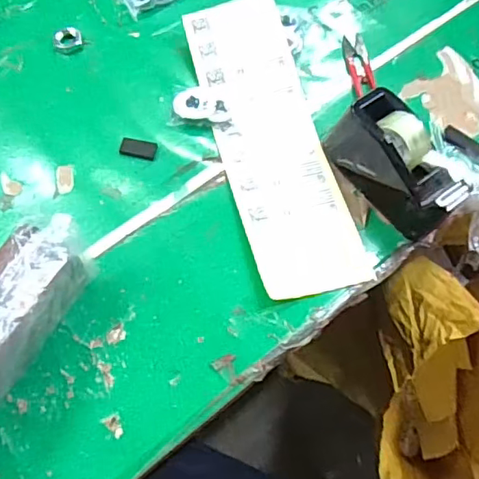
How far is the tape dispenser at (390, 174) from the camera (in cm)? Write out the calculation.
Endpoints: (346, 111), (448, 217)
Actual size ~ 11.9 cm
Size in the image = sqrt((448 - 346)**2 + (217 - 111)**2) = 147 px
Focal length ~ 540 px
Distance = focal length * actual size / size in the image = 540 * 11.9 / 147 = 43.7 cm
